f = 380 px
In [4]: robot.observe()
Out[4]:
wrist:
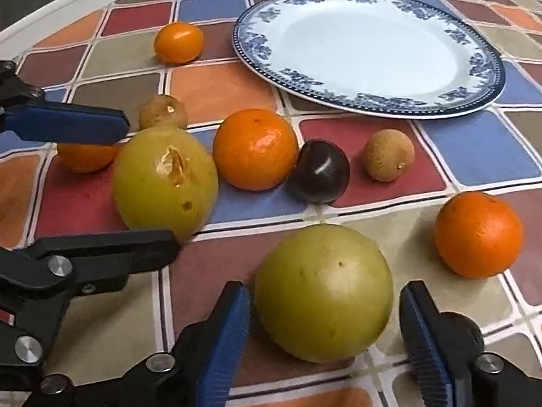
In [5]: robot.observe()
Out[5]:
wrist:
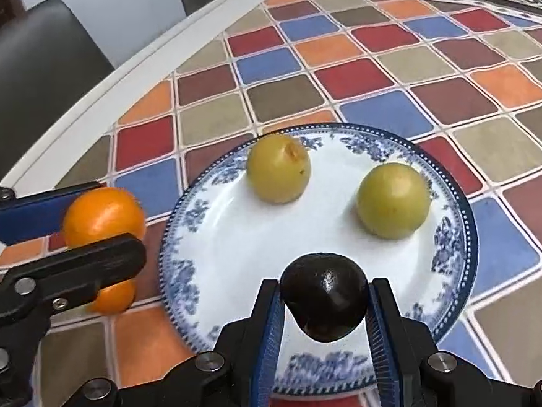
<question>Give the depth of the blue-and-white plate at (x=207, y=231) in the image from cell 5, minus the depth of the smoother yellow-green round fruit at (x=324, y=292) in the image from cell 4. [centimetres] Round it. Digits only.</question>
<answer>16</answer>
